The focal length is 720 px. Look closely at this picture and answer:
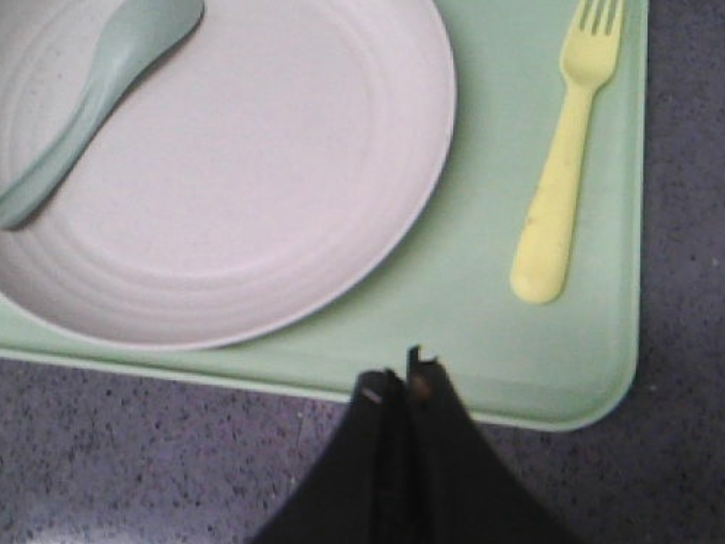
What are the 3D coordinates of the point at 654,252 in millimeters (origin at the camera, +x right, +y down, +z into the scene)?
(125, -8, 306)

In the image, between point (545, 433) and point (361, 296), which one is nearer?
point (545, 433)

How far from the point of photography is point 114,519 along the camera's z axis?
0.292 metres

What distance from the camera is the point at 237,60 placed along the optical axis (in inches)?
13.55

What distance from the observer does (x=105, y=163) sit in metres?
0.334

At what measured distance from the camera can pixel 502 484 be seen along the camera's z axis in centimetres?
8.0

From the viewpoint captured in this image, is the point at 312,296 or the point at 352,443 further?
the point at 312,296

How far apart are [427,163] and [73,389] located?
0.175 m

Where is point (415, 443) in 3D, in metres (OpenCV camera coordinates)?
(0.007, 0.022, 0.093)

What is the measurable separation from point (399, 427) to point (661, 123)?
27.9 centimetres

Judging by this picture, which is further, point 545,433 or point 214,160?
point 214,160

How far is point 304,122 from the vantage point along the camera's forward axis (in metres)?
0.334

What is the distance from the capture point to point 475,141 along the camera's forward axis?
326 mm

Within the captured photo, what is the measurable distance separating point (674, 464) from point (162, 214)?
236 mm

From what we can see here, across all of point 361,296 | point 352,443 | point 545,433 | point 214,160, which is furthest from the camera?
point 214,160

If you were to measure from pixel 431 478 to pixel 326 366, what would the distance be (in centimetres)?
21.9

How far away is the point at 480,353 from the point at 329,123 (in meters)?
0.126

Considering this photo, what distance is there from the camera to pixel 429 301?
0.306 metres

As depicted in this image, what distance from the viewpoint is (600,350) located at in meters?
0.292

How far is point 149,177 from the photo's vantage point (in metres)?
0.331

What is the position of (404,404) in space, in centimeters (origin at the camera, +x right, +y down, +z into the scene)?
(0.6, 1.8, 10.0)

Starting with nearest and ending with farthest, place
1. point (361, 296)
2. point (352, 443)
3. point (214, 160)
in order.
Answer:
point (352, 443) < point (361, 296) < point (214, 160)

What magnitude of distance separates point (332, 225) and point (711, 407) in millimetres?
171
